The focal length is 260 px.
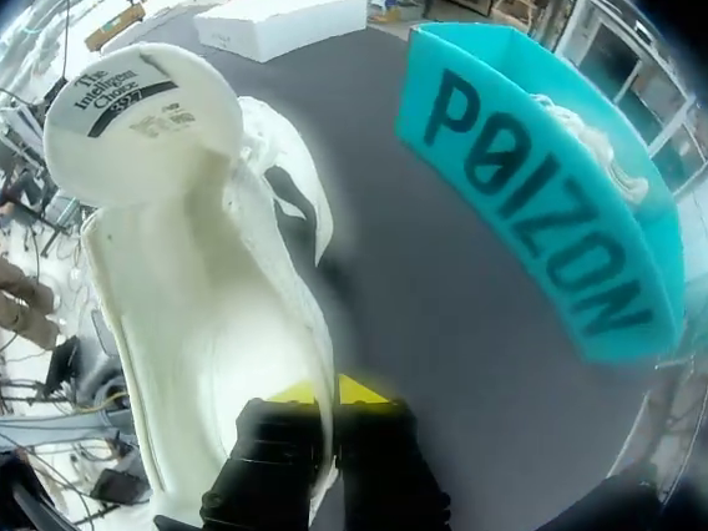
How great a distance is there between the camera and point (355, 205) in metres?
0.277

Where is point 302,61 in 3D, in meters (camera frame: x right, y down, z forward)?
(-0.086, -0.387, 0.380)

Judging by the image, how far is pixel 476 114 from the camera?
0.194 metres

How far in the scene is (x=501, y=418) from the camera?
0.688 feet

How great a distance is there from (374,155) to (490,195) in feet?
0.471

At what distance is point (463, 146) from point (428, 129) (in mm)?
47

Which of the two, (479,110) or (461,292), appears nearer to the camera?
(479,110)

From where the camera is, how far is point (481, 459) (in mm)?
195

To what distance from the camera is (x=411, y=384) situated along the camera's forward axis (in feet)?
0.728

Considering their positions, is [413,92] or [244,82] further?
[244,82]

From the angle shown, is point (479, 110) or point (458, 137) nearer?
point (479, 110)

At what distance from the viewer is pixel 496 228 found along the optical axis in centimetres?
26.8

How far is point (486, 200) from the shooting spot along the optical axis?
0.256m

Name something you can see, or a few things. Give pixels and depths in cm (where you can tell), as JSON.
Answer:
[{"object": "shoe", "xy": [191, 302]}, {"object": "teal box", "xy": [540, 215], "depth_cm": 20.3}]

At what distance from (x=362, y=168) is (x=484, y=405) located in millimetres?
291

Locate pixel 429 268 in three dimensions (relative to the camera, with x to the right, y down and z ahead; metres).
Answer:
(0.076, 0.003, 0.257)

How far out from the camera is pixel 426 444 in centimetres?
20.3

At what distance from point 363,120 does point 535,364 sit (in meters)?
0.371
